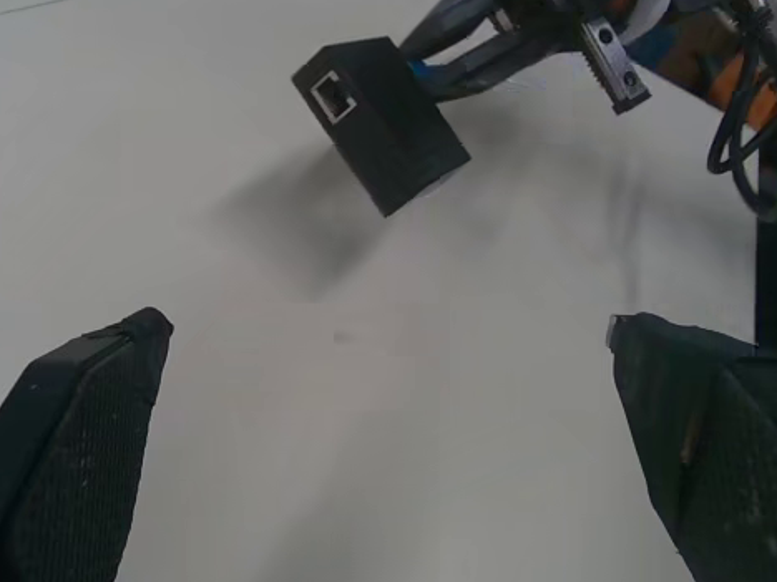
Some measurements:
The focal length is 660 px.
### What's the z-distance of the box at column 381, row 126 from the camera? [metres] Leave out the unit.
0.219

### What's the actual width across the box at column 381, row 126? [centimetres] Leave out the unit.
5.7

